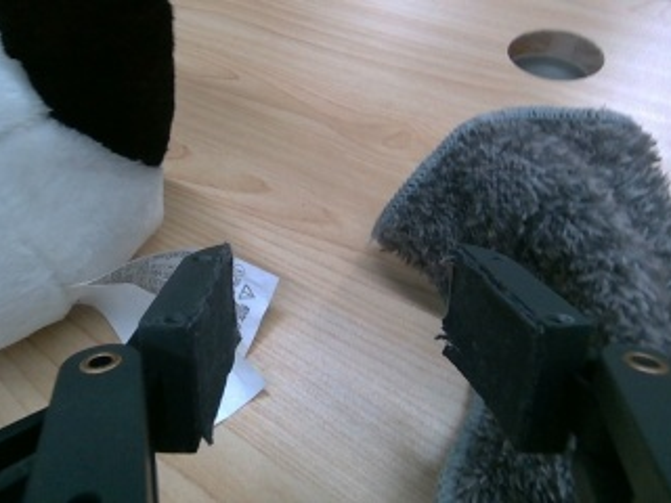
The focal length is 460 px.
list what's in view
A black-and-white plush item with a white tag, a grey fuzzy cloth, a wooden table with a round hole, and two black gripper fingers.
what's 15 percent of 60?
9
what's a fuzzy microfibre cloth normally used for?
Wiping and cleaning surfaces
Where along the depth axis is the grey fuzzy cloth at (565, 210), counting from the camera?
Its depth is about 13 centimetres.
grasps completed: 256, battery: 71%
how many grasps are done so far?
256 grasps have been completed.
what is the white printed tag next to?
It's on the table next to the black-and-white plush item, by the left gripper finger.
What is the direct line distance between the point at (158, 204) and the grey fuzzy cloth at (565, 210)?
My estimate is 14 centimetres.
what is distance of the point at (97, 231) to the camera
Looks like 15 centimetres.
